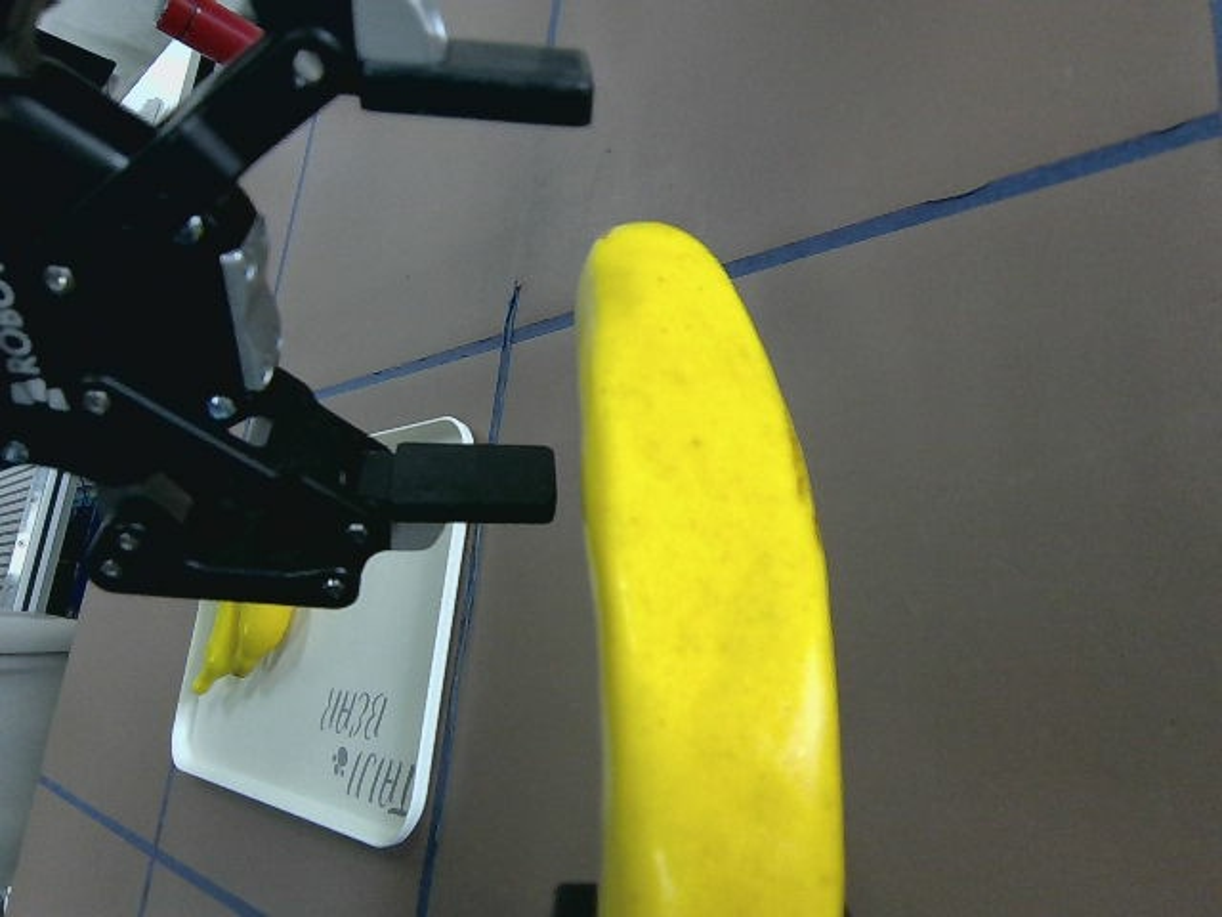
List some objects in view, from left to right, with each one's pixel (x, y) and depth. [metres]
yellow banana: [243, 635]; 0.684 m
white plastic tray: [337, 726]; 0.603 m
yellow banana: [707, 558]; 0.119 m

